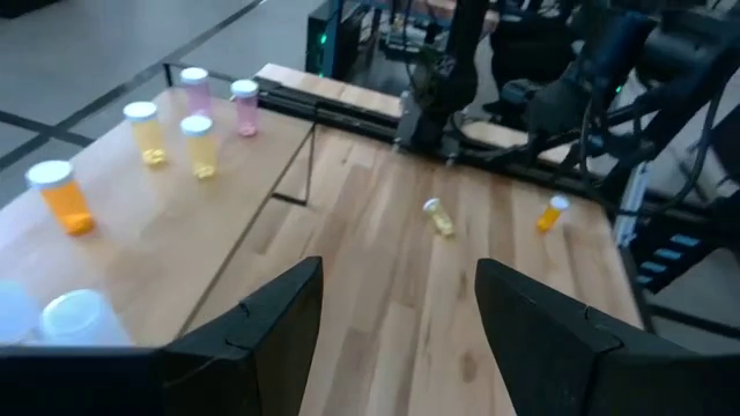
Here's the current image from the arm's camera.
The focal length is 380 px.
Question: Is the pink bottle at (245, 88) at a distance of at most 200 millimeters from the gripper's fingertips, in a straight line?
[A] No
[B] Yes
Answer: [A]

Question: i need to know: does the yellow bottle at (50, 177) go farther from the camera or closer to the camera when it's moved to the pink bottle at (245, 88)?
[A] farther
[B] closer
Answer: [A]

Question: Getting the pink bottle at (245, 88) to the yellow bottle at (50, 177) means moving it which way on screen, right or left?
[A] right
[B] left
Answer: [B]

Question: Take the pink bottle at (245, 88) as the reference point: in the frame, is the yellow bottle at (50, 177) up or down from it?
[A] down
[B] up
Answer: [A]

